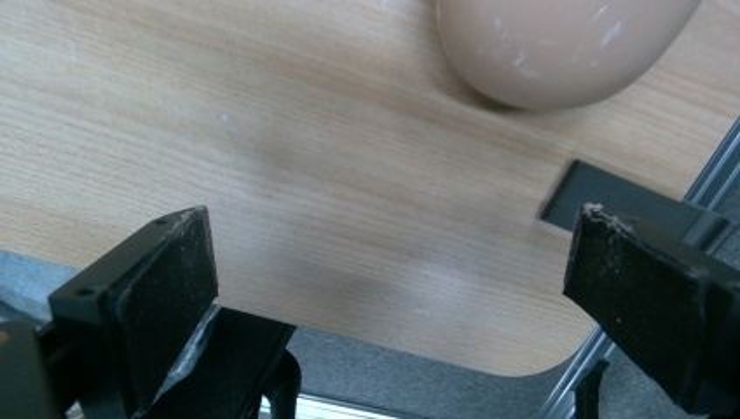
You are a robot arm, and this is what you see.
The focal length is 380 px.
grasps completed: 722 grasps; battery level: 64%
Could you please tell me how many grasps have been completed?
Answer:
722 grasps
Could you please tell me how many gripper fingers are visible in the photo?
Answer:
There are two gripper fingers visible.
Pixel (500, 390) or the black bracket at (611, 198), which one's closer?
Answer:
The black bracket at (611, 198), I think.
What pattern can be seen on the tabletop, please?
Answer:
Streaky wood grain
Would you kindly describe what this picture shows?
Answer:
Two black gripper fingers are held over a light wooden tabletop, with a smooth, rounded beige object partly in view at the top and grey flooring visible beyond the table's edge.
